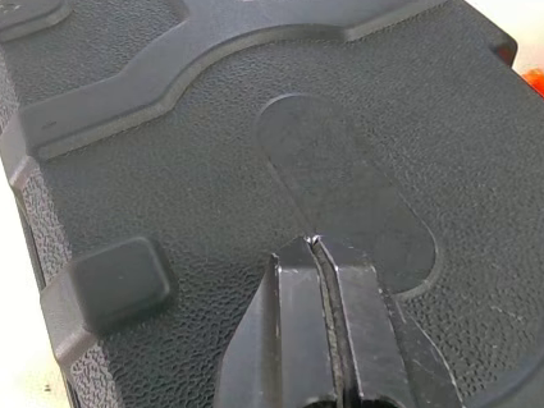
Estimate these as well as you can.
Is point (151, 223) nearer the camera than point (338, 383) is?
1. Yes
2. No
Answer:
2.
Who's closer to the camera, point (332, 274) or point (403, 178)?
1. point (332, 274)
2. point (403, 178)
Answer:
1.
Depth to point (361, 131), please.
1. 73 mm
2. 134 mm
Answer:
2.
Distance of point (224, 223) from the lens?
1. 53 mm
2. 119 mm
3. 80 mm
4. 179 mm
Answer:
2.
I need the actual distance from point (332, 274) to point (519, 330), not the on-screen one.
1. 54 mm
2. 92 mm
3. 31 mm
4. 157 mm
Answer:
1.
distance from camera to point (519, 330)?
1. 48 mm
2. 104 mm
Answer:
2.
How far is point (224, 223) from point (338, 383)?
1. 65 mm
2. 135 mm
3. 15 mm
4. 32 mm
Answer:
1.
